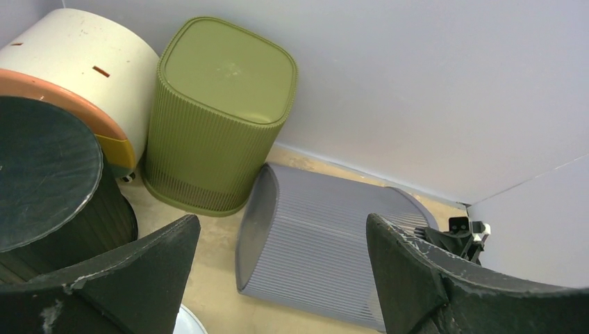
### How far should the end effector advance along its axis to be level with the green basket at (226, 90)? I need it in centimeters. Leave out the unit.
29.4

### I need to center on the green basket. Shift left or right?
left

